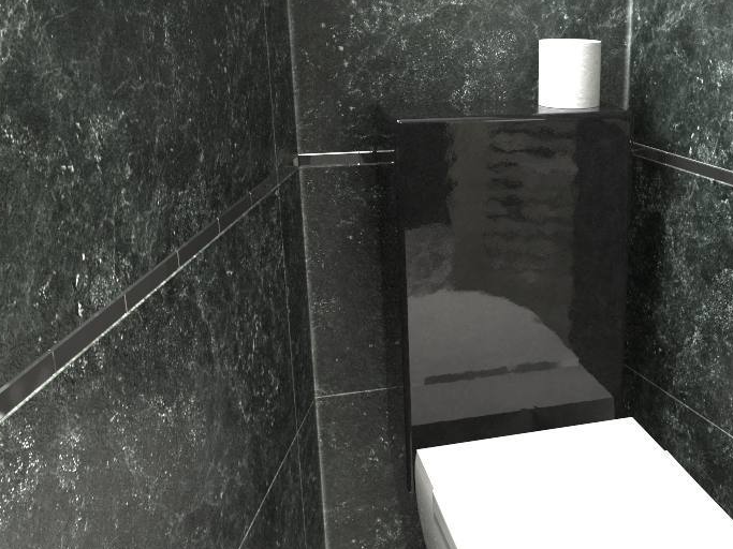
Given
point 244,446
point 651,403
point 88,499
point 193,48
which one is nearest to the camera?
point 88,499

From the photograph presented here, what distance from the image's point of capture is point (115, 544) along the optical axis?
3.82ft

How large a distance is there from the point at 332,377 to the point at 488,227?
55 centimetres

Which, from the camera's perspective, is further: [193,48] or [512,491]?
[512,491]

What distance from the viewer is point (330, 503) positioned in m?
2.26

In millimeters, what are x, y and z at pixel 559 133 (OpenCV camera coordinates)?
(378, -281, 1828)

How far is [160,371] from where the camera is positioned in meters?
1.29

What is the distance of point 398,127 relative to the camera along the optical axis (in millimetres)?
1780

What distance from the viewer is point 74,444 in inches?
42.0

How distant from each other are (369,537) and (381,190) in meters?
0.87

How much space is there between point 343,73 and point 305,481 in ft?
2.86

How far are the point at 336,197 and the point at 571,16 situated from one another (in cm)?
64

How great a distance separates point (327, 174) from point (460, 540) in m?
0.84

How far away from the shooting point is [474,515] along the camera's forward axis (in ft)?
5.37

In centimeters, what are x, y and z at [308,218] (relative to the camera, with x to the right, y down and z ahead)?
(-12, -12, 205)

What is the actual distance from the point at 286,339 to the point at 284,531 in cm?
38

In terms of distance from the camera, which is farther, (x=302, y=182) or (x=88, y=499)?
(x=302, y=182)

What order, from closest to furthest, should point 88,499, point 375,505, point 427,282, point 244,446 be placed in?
1. point 88,499
2. point 244,446
3. point 427,282
4. point 375,505

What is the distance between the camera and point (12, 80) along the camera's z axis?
0.95 m

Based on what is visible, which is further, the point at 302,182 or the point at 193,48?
the point at 302,182

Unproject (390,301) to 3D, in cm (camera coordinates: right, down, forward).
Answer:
(5, 6, 202)

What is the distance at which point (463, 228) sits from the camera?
1.86 metres

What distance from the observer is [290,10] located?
192 centimetres
